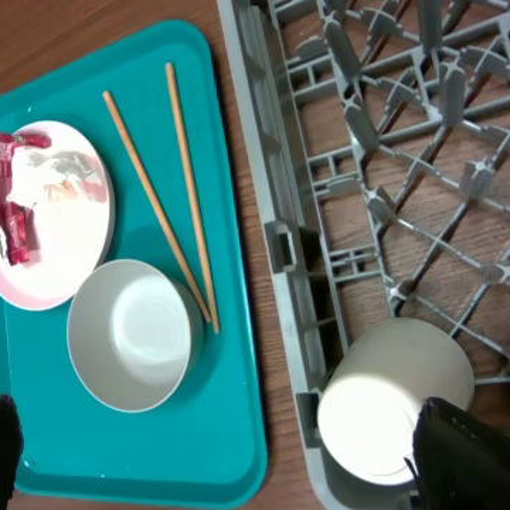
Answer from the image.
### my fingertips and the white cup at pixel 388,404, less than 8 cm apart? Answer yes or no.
No.

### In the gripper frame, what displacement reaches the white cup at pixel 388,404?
8.1 cm right, then 8.2 cm down, then 9.4 cm forward.

